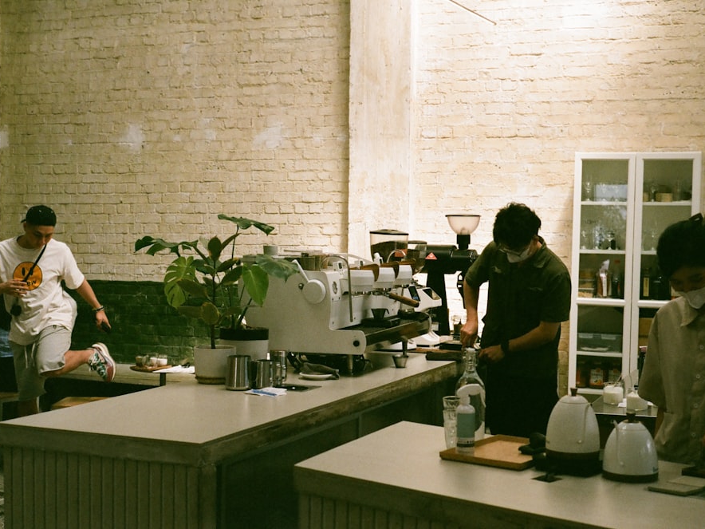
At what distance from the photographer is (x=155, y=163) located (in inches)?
276

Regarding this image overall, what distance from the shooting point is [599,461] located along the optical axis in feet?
7.19

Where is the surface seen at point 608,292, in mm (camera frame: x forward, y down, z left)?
(5653, 196, -1797)

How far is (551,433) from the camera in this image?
86.1 inches

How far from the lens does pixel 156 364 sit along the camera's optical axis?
5.93 m

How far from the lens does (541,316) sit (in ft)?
12.3

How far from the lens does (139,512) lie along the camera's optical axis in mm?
2533

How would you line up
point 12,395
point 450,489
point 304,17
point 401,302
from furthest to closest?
point 304,17 > point 12,395 > point 401,302 > point 450,489

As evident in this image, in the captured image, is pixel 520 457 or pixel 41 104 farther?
pixel 41 104

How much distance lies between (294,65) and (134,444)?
4621 millimetres

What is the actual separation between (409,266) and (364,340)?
914mm

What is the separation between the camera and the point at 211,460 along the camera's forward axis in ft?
8.12

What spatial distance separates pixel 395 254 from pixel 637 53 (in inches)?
105

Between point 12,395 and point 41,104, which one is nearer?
point 12,395

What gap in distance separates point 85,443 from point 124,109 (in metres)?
5.03

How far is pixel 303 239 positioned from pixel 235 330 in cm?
308

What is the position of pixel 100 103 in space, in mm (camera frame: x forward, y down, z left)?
(7154, -1424, 2223)

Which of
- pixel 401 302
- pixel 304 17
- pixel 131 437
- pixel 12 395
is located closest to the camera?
pixel 131 437

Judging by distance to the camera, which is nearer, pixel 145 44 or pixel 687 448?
pixel 687 448

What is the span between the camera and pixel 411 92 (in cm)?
641

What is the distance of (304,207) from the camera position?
6.57 metres

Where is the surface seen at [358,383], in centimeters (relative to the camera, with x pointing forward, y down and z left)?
(351, 52, -3)

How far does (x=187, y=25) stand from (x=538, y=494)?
5.83 meters
